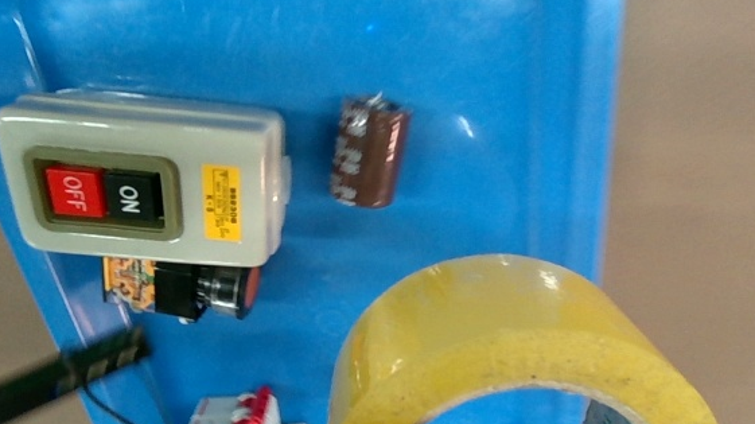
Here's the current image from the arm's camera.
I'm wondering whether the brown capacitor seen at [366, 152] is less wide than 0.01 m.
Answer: No.
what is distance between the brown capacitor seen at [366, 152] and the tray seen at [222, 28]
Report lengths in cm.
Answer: Best guess: 8.0 cm.
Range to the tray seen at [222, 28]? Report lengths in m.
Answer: Its depth is about 0.217 m.
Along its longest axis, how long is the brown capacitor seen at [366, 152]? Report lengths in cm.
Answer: About 4.8 cm, I think.
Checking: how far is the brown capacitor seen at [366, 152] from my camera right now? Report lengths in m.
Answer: Roughly 0.216 m.
